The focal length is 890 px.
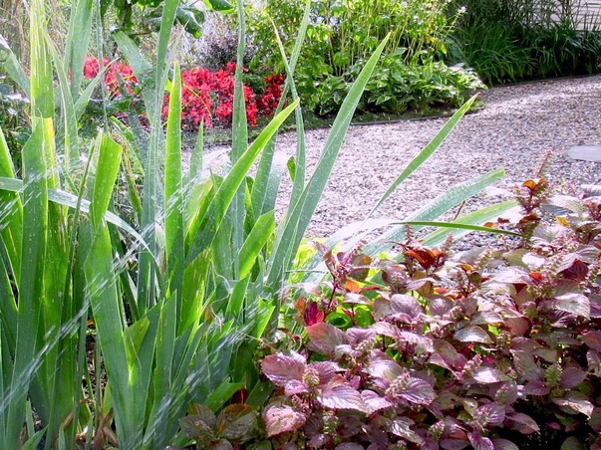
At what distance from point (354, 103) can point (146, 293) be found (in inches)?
28.7

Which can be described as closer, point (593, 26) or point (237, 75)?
point (237, 75)

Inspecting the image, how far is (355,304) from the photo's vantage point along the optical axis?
232 cm

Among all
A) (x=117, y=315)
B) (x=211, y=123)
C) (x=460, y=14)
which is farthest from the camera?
(x=460, y=14)

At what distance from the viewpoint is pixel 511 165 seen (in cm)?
571

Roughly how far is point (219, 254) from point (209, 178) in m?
0.19

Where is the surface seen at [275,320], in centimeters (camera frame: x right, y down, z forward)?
(-6, 24, 222)

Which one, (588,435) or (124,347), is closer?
(124,347)

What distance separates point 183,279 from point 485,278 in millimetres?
777

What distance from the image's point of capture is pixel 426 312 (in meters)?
2.19

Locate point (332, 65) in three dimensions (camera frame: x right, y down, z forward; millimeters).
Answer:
(280, -1494, 8646)

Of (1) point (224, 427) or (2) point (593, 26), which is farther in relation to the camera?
(2) point (593, 26)

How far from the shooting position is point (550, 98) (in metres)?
8.77

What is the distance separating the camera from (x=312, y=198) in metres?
2.27

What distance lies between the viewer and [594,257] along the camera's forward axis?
90.6 inches

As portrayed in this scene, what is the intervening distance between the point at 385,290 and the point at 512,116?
574 cm

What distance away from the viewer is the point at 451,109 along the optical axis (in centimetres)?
842

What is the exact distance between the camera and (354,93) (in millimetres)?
2277

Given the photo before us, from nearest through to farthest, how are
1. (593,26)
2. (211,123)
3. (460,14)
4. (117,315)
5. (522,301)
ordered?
1. (117,315)
2. (522,301)
3. (211,123)
4. (460,14)
5. (593,26)

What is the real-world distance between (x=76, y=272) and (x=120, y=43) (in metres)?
0.87

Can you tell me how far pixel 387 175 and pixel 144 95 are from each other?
327 cm

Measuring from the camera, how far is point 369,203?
4872 mm

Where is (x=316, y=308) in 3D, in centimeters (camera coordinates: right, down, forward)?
(4, 21, 221)
